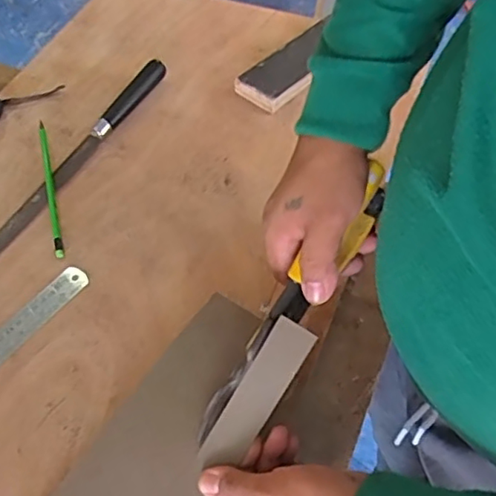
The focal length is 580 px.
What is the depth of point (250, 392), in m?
0.409
